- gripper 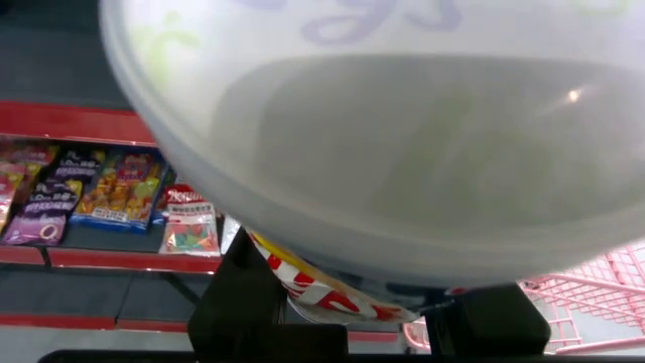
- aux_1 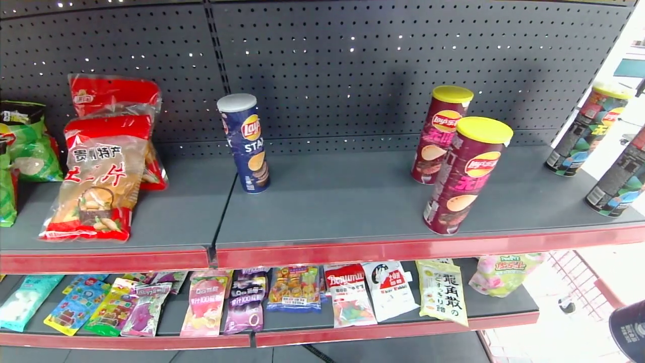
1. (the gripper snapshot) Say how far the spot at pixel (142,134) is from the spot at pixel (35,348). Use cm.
103.1 cm
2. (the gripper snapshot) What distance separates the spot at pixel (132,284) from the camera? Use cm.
104.5 cm
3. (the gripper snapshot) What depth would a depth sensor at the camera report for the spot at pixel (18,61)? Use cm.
41.8 cm
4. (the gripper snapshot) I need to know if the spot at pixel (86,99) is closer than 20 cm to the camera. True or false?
false
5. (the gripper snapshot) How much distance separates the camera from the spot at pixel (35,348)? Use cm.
99.3 cm
